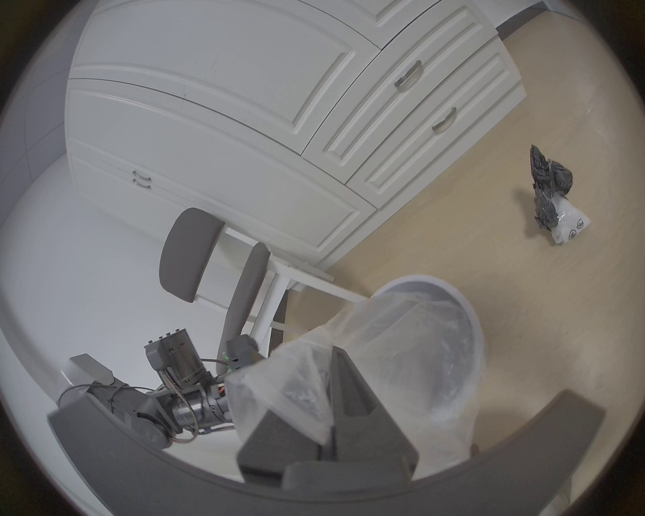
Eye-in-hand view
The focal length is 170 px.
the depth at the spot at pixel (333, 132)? That's 45.4 cm.
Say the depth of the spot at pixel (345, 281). 81.8 cm or so.
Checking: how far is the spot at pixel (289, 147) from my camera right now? Close to 49.5 cm.
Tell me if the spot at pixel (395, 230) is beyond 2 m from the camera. no
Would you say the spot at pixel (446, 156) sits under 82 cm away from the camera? yes
